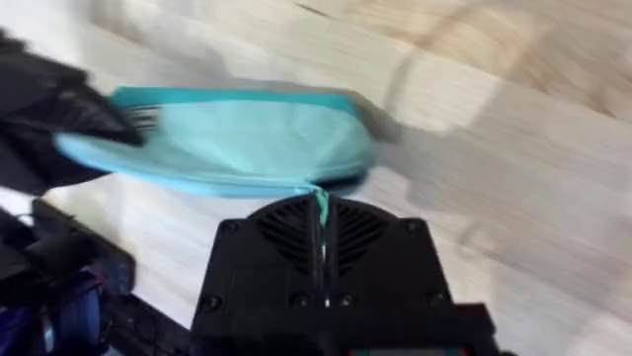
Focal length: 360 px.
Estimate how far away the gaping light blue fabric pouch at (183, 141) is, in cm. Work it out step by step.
Real size ≈ 20.8 cm
Opposite edges: (56, 137), (371, 147)
Apparent size = sqrt((371 - 56)^2 + (147 - 137)^2) = 315 px
Distance from the camera = focal length * real size / apparent size = 360 * 20.8 / 315 = 23.8 cm
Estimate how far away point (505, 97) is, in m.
0.268
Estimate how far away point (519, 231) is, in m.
0.293
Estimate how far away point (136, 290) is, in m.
0.532
